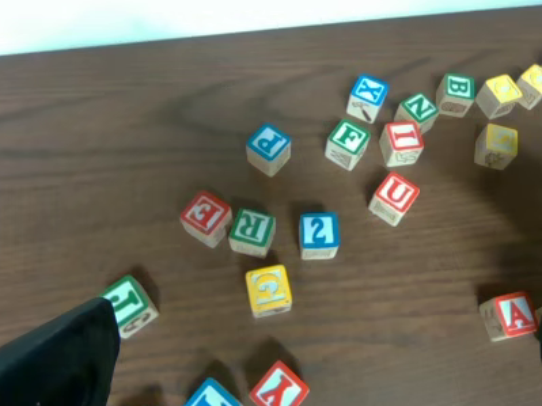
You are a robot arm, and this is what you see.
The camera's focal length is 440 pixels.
Edge to edge, the red-edged block at x=205, y=217 spans 1.5 inches.
Edge to edge, the yellow block at x=269, y=289 spans 1.2 inches.
Looking through the camera, the red-edged block at x=205, y=217 is about 13.8 inches away.
In this image, the depth of the yellow block at x=269, y=289 is roughly 12.9 inches.
